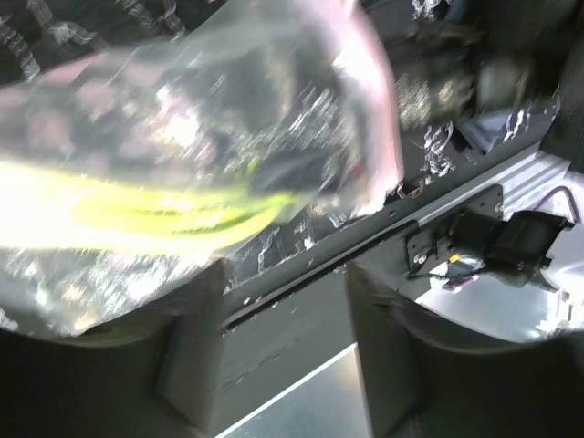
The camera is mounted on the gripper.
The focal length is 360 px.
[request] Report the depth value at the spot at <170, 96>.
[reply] 11.6 inches
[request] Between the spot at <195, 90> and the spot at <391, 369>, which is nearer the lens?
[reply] the spot at <391, 369>
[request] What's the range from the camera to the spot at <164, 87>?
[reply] 11.5 inches
